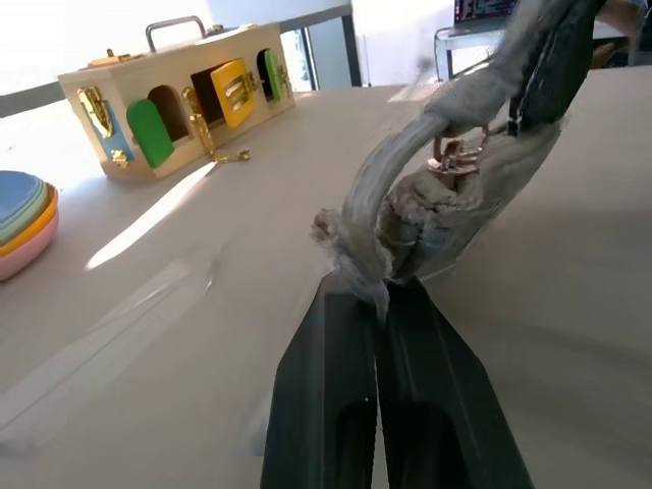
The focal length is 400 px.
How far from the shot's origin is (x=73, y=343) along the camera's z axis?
0.243m

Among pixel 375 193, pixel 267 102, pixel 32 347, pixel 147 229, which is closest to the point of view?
pixel 375 193

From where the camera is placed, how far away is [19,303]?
296 millimetres

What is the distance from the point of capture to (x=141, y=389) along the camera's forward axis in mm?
201

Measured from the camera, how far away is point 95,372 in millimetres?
218

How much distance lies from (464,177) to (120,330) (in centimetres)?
23.4

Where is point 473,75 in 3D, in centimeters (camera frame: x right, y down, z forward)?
(3.2, -3.8, 8.9)

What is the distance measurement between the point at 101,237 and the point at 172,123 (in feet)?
0.643

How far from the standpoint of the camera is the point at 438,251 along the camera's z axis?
0.082 meters

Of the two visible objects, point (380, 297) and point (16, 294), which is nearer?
point (380, 297)

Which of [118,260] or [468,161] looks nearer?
[468,161]

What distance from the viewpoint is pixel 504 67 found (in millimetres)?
90

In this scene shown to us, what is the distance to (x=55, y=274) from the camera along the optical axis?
325 millimetres

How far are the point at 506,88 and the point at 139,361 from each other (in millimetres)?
218

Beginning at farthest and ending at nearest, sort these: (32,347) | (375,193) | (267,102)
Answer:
1. (267,102)
2. (32,347)
3. (375,193)

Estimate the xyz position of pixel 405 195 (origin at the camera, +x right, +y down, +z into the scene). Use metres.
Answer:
(0.015, -0.010, 0.081)

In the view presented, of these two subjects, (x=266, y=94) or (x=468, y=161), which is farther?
(x=266, y=94)

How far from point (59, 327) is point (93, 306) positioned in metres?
0.024

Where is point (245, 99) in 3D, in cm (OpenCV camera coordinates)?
(-11.6, -20.5, 55.5)

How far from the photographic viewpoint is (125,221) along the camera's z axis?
0.391 meters

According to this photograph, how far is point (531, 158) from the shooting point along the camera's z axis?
0.320ft

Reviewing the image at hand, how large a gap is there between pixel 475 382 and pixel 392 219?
0.034m
